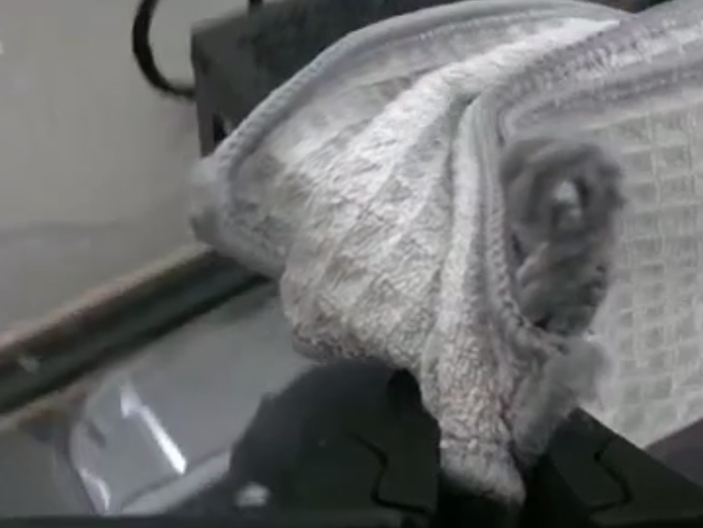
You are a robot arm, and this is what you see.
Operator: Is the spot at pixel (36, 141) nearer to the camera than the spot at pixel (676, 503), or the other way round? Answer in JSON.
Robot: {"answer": "spot at pixel (676, 503)"}
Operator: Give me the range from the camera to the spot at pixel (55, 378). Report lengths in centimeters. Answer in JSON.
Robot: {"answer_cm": 23.8}
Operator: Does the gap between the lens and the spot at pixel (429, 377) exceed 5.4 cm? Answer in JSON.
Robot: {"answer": true}
